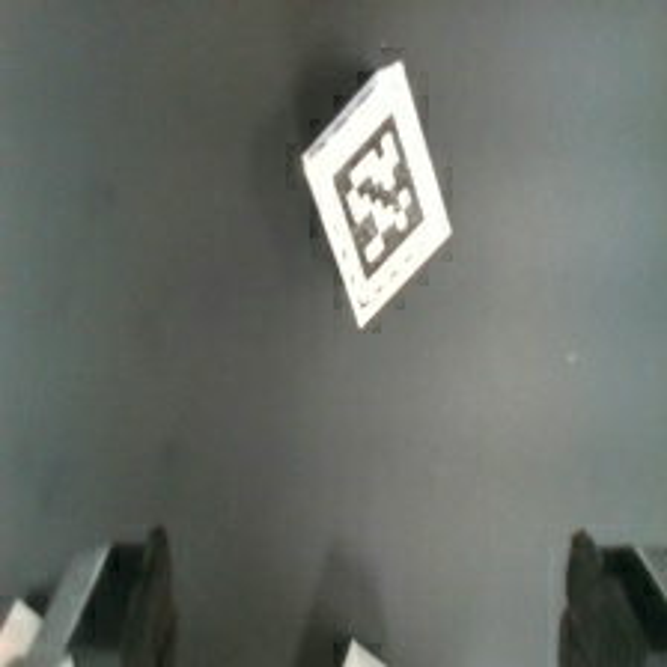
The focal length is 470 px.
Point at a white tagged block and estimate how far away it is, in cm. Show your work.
Pixel: (370, 177)
Edges: (320, 212), (431, 179)
Apparent size = sqrt((431 - 320)^2 + (212 - 179)^2) = 116 px
True size ≈ 3.2 cm
Depth = focal length * true size / apparent size = 470 * 3.2 / 116 = 13.0 cm
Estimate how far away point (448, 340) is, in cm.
17.3
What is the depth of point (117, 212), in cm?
15.4
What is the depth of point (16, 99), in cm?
14.6
